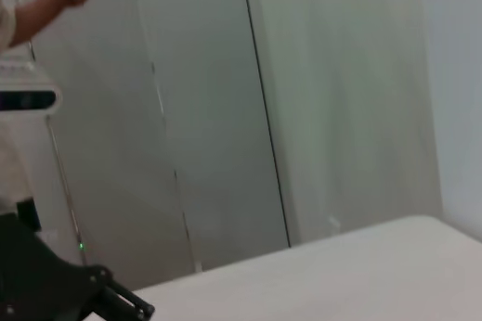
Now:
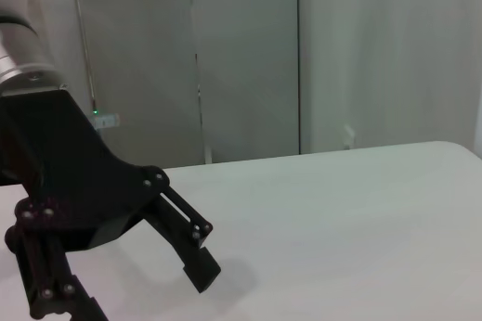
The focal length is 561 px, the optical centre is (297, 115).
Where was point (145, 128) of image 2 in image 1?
[132, 252]
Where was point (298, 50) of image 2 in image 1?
[271, 151]
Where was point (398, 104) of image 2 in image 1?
[371, 187]
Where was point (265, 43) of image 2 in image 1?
[238, 149]
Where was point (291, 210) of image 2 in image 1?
[280, 304]
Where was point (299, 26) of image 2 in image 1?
[269, 128]
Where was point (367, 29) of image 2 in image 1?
[330, 122]
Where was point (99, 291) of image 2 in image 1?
out of view
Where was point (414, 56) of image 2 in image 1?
[376, 140]
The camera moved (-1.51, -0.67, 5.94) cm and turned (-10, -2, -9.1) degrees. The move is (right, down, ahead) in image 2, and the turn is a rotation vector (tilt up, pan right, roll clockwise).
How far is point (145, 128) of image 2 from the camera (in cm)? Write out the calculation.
Same point in image 1: (132, 252)
Lens distortion: small
With the camera's turn undone = (132, 252) rotated by (10, 2, 9.1) degrees = (145, 126)
Disparity in y = 126 - 128 = -2 px, too small to triangulate
Depth ≈ 169.6 cm
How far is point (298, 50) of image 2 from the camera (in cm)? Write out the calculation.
Same point in image 1: (271, 151)
Lens distortion: small
With the camera's turn undone = (271, 151) rotated by (10, 2, 9.1) degrees = (293, 50)
Disparity in x = 293 - 298 = -5 px, too small to triangulate
Depth ≈ 158.4 cm
